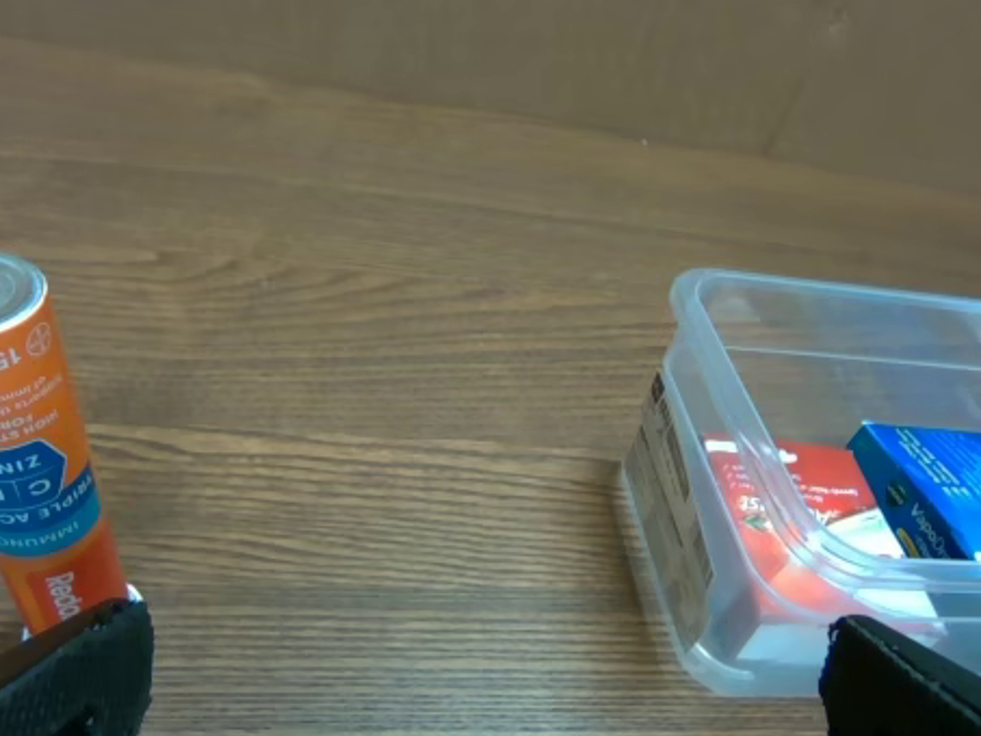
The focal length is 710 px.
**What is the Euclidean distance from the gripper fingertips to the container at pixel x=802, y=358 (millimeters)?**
roughly 246 mm

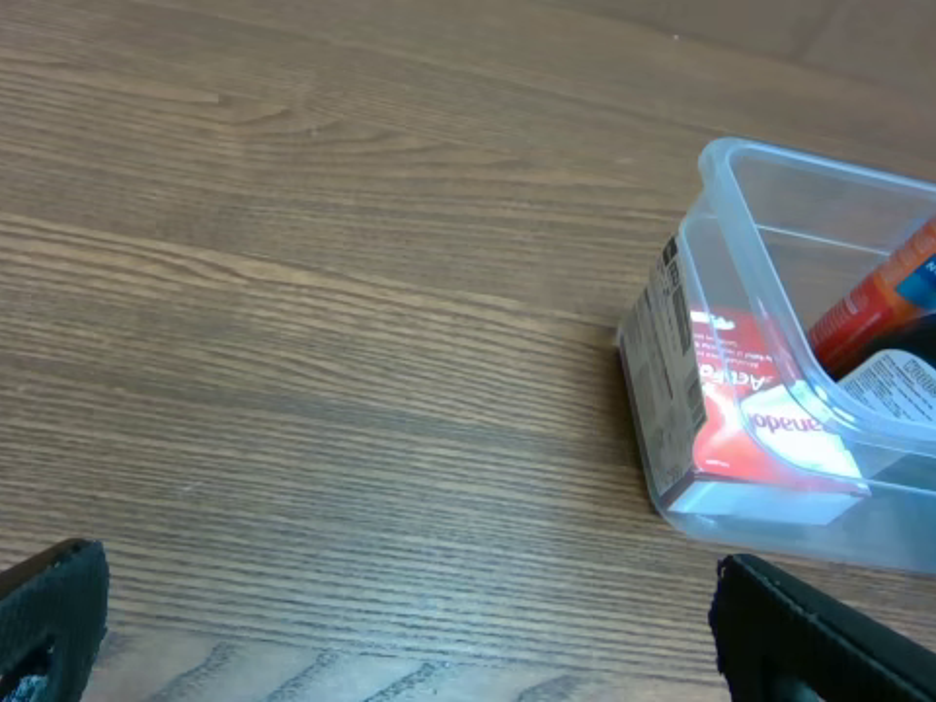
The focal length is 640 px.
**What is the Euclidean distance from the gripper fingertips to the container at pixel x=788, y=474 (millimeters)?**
roughly 167 mm

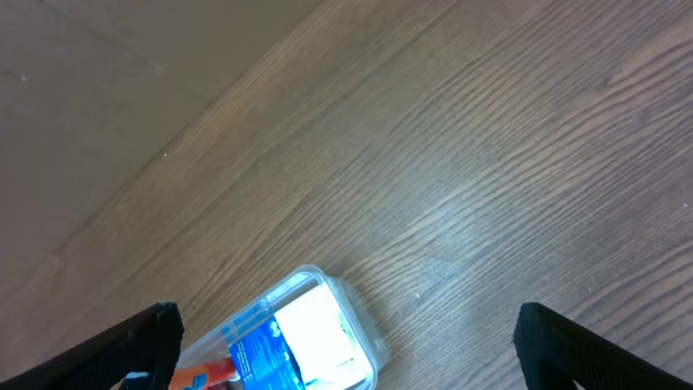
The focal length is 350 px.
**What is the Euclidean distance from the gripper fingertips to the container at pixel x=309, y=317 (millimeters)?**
roughly 324 mm

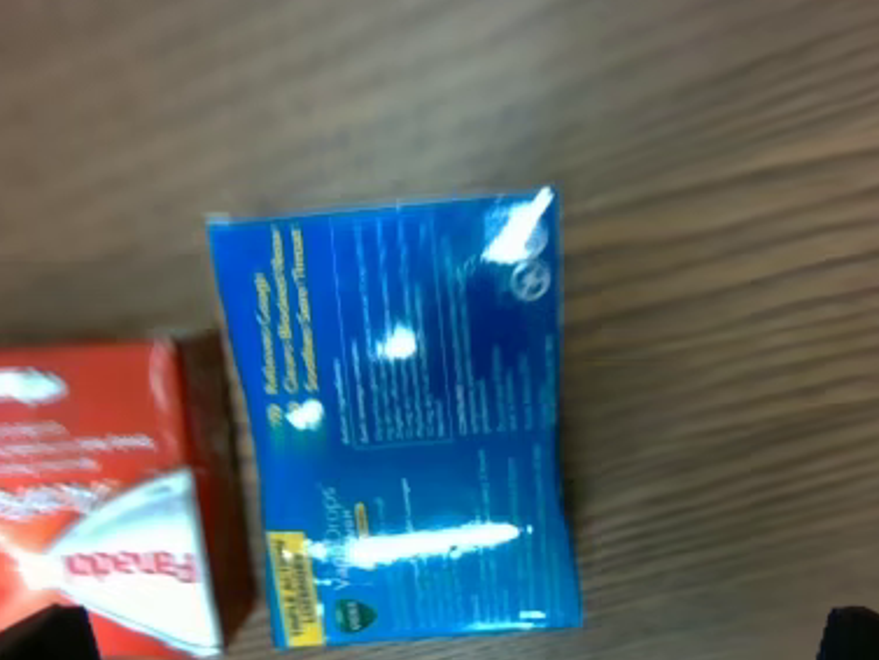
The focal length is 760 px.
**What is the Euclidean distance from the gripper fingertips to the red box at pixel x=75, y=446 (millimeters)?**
roughly 134 mm

